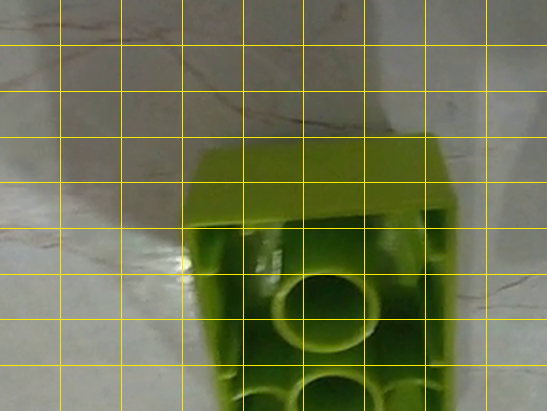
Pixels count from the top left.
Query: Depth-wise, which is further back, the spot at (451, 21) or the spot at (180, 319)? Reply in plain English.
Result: My answer is the spot at (180, 319).
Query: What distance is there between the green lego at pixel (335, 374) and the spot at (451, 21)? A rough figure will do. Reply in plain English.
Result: roughly 2in
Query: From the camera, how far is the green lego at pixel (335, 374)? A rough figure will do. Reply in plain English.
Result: 4in, roughly.
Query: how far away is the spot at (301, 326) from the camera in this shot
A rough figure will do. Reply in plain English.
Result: Maybe 4in.
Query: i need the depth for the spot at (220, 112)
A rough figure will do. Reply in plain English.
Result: The depth is 4in.
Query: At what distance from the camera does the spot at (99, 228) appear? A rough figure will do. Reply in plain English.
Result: Approximately 4in.
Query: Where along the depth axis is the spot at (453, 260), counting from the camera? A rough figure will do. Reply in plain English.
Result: Somewhere near 3in.
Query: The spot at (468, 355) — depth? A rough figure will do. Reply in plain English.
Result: I'd say 5in.
